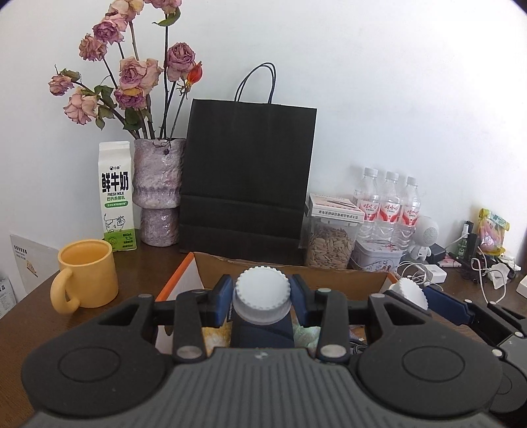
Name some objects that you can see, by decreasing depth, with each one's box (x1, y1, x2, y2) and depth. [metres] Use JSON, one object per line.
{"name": "clear plastic water bottle", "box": [352, 168, 380, 240], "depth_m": 0.554}
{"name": "clear plastic water bottle", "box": [372, 172, 401, 243], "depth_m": 0.544}
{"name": "clear plastic water bottle", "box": [394, 176, 421, 250], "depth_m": 0.544}
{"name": "black paper bag", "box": [180, 63, 316, 263], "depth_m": 0.475}
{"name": "milk carton", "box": [98, 141, 137, 251], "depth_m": 0.427}
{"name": "cardboard box", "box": [156, 252, 397, 354], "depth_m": 0.377}
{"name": "dried pink rose", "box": [114, 88, 146, 109], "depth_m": 0.357}
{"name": "dried pink rose", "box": [166, 43, 195, 82], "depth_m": 0.342}
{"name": "dried pink rose", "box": [120, 57, 163, 96], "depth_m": 0.338}
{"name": "dried pink rose", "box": [64, 88, 97, 125], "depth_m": 0.326}
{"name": "dried pink rose", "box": [79, 34, 107, 61], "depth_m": 0.315}
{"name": "yellow mug", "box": [50, 239, 118, 314], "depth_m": 0.276}

